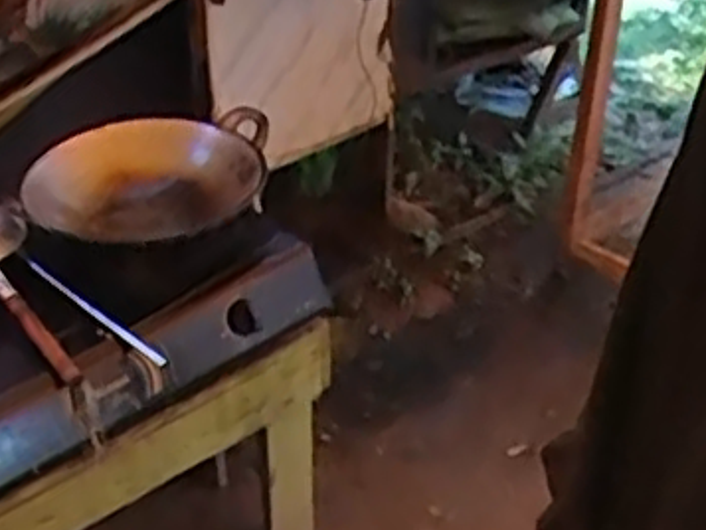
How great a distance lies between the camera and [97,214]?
4.843ft

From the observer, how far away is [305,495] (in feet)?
5.848

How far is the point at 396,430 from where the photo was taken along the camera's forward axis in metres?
2.181

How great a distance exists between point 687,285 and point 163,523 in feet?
5.408

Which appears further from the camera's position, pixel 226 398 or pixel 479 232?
pixel 479 232

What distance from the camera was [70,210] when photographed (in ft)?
4.812

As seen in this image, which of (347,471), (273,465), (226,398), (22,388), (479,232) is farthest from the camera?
(479,232)

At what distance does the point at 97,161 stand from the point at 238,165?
204 mm

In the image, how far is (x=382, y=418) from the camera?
7.253 ft

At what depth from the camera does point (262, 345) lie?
59.71 inches

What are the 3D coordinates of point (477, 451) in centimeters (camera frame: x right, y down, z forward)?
(23.1, 34.9, 210.9)

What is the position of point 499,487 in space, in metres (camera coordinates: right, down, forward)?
(0.256, 0.392, 1.993)

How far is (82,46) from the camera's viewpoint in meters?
2.054

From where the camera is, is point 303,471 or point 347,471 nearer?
point 303,471

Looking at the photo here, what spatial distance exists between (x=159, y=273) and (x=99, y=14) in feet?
2.716

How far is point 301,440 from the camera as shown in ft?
5.586

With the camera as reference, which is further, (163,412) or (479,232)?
(479,232)

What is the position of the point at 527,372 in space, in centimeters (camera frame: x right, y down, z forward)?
(35.2, 22.1, 232.2)

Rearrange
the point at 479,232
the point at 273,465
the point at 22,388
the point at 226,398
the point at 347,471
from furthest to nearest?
the point at 479,232, the point at 347,471, the point at 273,465, the point at 226,398, the point at 22,388

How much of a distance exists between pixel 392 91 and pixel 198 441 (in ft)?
4.014

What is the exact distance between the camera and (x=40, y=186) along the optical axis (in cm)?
148.4

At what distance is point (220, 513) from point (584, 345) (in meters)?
0.898

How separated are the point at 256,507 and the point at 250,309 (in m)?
0.607
